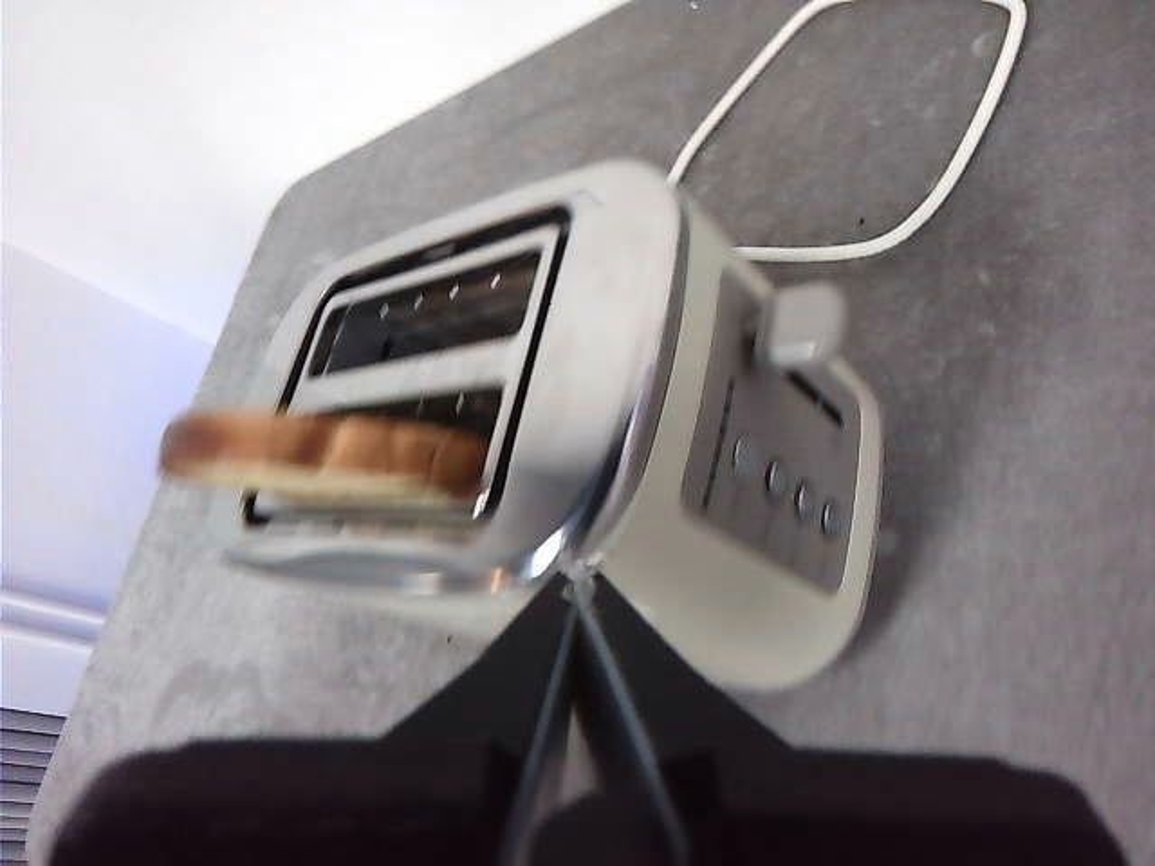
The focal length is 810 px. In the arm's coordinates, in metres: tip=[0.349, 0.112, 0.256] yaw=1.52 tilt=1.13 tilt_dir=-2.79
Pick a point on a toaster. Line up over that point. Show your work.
Toaster: pixel (675, 419)
Spot straight below the gripper: (1015, 814)
Gap right in the image ~ -0.024 m
Gap up in the image ~ 0.085 m
Image right, in the arm's axes = (cos(yaw), sin(yaw)) = (cos(1.52), sin(1.52)) = (0.051, 0.999)
Image up, in the arm's axes = (-sin(yaw), cos(yaw)) = (-0.999, 0.051)
Move = gap right * image right + gap up * image up = -0.024 * (0.051, 0.999) + 0.085 * (-0.999, 0.051) = (-0.086, -0.020) m
Goal = tip + move = (0.349, 0.112) + (-0.086, -0.020) = (0.263, 0.092) m
Length of the move = sqrt((-0.086)**2 + (-0.020)**2) = 0.088 m
Lined up to begin with (within 0.02 m)? 0.088 >= 0.02, so no
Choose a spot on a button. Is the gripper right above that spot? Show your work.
Button: pixel (803, 497)
Spot straight below the gripper: (1015, 814)
Gap right in the image ~ -0.020 m
Gap up in the image ~ 0.092 m
Image right, in the arm's axes = (cos(yaw), sin(yaw)) = (cos(1.52), sin(1.52)) = (0.051, 0.999)
Image up, in the arm's axes = (-sin(yaw), cos(yaw)) = (-0.999, 0.051)
Move = gap right * image right + gap up * image up = -0.020 * (0.051, 0.999) + 0.092 * (-0.999, 0.051) = (-0.093, -0.015) m
Goal = tip + move = (0.349, 0.112) + (-0.093, -0.015) = (0.256, 0.097) m
Length of the move = sqrt((-0.093)**2 + (-0.015)**2) = 0.094 m
Lined up (within 0.02 m)? 0.094 >= 0.02, so no
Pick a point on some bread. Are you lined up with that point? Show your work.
Bread: pixel (307, 459)
Spot straight below the gripper: (1015, 814)
Gap right in the image ~ -0.117 m
Gap up in the image ~ 0.077 m
Image right, in the arm's axes = (cos(yaw), sin(yaw)) = (cos(1.52), sin(1.52)) = (0.051, 0.999)
Image up, in the arm's axes = (-sin(yaw), cos(yaw)) = (-0.999, 0.051)
Move = gap right * image right + gap up * image up = -0.117 * (0.051, 0.999) + 0.077 * (-0.999, 0.051) = (-0.083, -0.113) m
Goal = tip + move = (0.349, 0.112) + (-0.083, -0.113) = (0.266, -0.001) m
Length of the move = sqrt((-0.083)**2 + (-0.113)**2) = 0.140 m
Lined up (within 0.02 m)? 0.140 >= 0.02, so no
